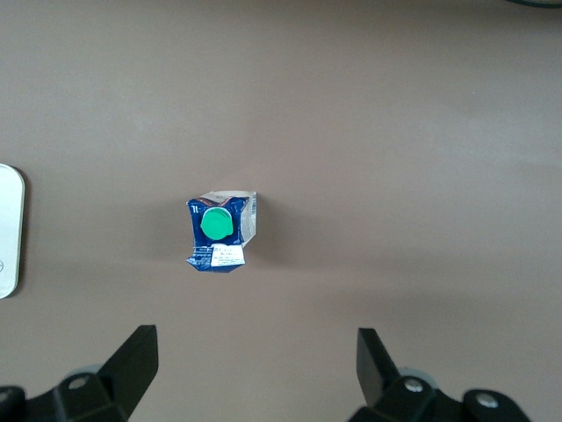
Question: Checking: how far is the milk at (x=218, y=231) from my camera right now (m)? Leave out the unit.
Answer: 0.349

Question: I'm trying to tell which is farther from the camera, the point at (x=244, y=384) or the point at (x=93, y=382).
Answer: point at (x=244, y=384)

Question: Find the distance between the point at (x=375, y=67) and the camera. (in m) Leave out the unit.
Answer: 0.528

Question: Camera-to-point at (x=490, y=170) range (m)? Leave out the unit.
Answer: 0.551

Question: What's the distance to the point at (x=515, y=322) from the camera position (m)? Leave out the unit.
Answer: 0.583

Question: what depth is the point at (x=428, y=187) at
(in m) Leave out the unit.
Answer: 0.553

